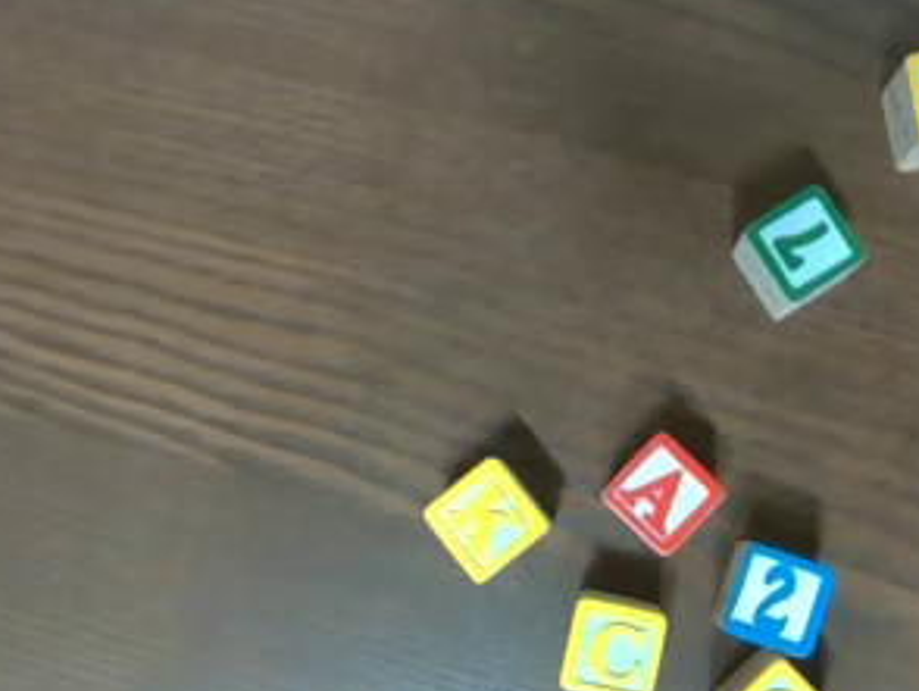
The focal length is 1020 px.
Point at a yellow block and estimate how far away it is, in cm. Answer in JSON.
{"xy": [617, 630], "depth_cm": 32.4}
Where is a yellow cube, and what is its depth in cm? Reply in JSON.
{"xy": [486, 520], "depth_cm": 32.7}
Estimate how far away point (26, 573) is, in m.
0.36
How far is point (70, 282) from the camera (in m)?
0.37
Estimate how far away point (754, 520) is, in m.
0.35
